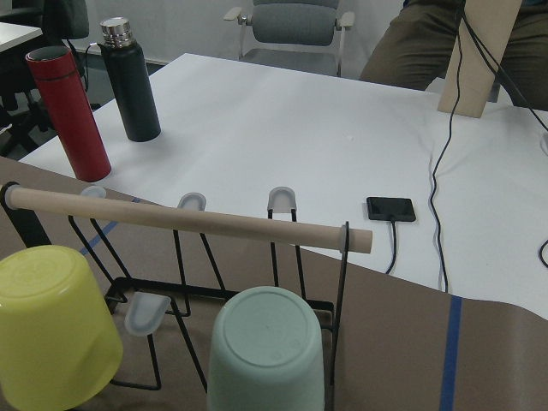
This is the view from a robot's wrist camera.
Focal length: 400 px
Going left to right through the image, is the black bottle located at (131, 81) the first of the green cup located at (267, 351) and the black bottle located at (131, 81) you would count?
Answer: yes
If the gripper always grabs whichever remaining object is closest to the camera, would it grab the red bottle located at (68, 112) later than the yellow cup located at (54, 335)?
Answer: yes
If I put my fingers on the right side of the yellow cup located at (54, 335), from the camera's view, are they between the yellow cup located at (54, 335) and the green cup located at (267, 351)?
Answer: yes
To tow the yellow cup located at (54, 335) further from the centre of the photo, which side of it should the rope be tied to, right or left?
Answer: left
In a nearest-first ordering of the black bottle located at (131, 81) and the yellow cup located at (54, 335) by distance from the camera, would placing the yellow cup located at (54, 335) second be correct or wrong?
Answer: wrong
